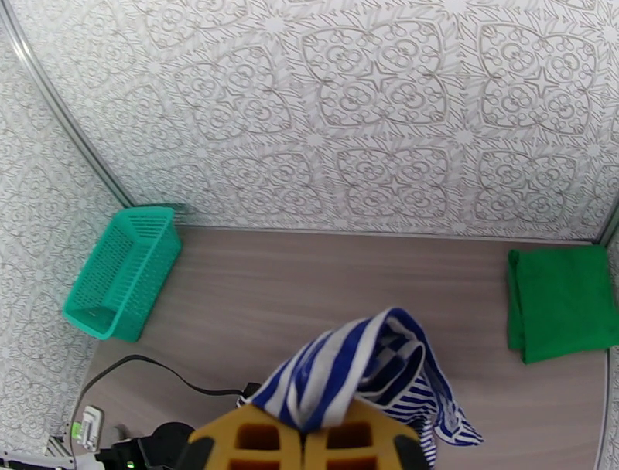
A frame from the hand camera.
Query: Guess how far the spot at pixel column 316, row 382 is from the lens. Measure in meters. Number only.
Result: 0.069
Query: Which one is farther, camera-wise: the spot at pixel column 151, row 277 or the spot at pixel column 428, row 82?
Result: spot at pixel column 151, row 277
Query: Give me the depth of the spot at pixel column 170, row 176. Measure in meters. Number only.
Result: 0.701
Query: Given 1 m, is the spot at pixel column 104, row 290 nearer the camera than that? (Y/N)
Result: Y
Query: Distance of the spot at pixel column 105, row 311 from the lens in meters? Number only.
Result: 0.714
